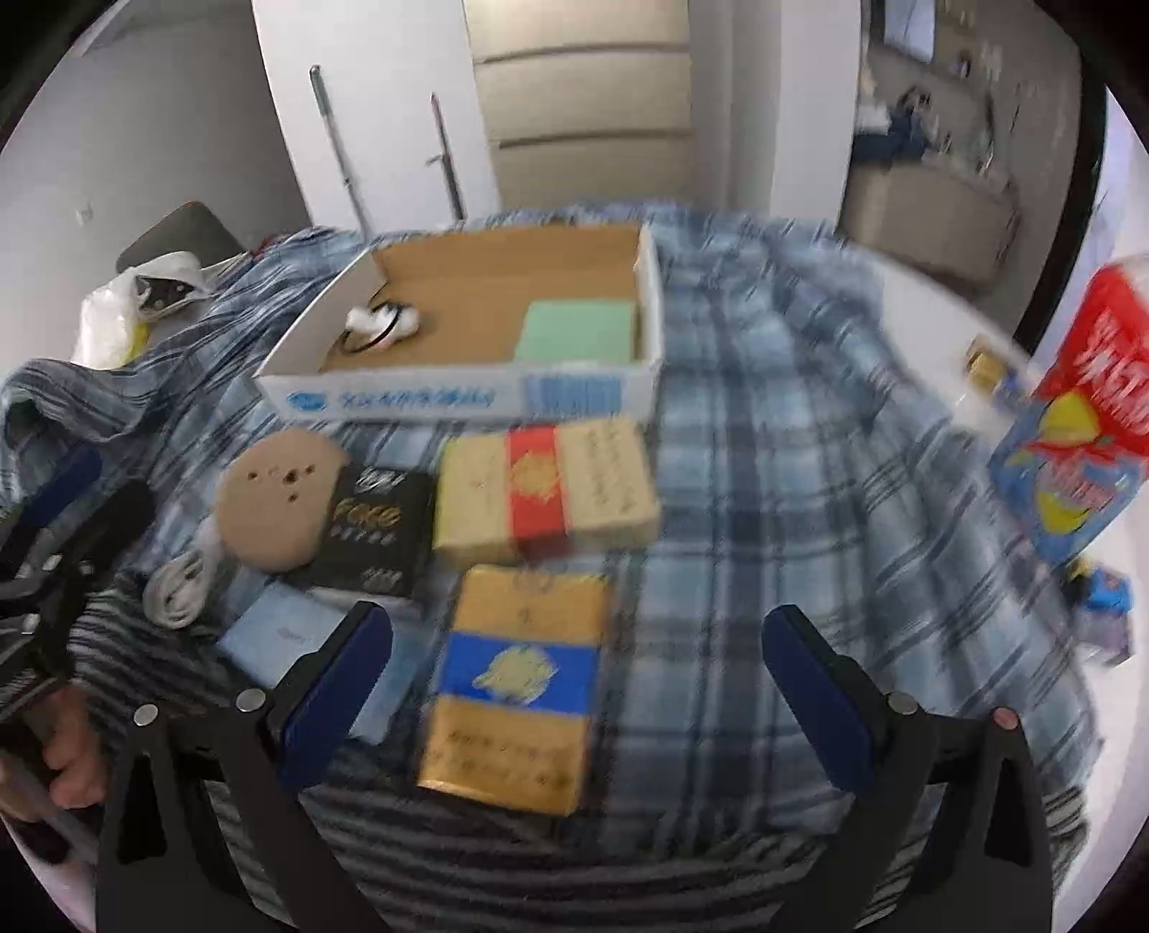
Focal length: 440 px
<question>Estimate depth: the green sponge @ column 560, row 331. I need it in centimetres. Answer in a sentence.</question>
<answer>The depth of the green sponge @ column 560, row 331 is 26.2 cm.</answer>
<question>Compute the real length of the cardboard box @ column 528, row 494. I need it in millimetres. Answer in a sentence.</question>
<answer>The real-world length of the cardboard box @ column 528, row 494 comes to approximately 88 mm.</answer>
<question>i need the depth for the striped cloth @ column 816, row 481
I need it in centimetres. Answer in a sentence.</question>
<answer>From the lens, the striped cloth @ column 816, row 481 is about 19.2 cm away.</answer>
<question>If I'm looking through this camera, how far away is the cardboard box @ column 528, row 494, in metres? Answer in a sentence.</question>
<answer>Measured from the camera, the cardboard box @ column 528, row 494 is 0.174 m away.</answer>
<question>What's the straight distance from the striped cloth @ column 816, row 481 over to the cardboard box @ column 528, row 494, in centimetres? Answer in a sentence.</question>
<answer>A string stretched from the striped cloth @ column 816, row 481 to the cardboard box @ column 528, row 494 would measure 13.7 cm.</answer>
